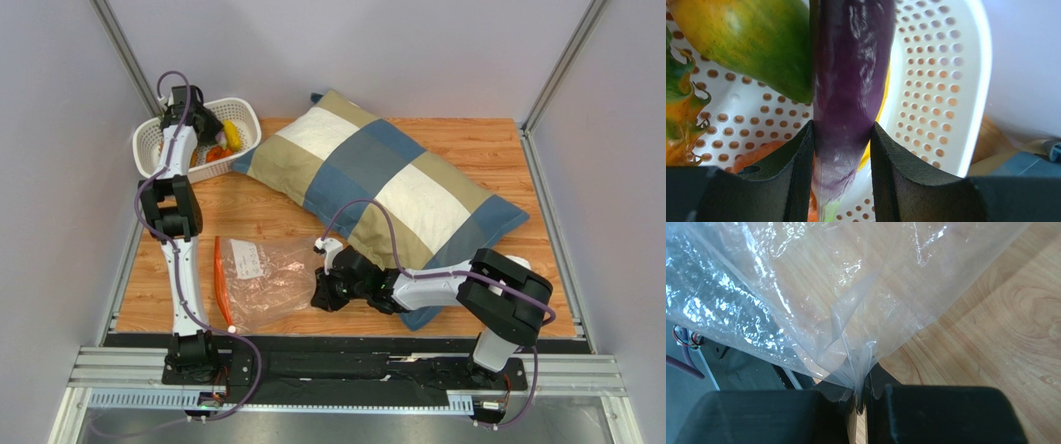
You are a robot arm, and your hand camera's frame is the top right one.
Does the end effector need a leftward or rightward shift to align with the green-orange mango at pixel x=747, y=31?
left

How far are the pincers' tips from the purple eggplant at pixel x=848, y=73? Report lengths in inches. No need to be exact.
2

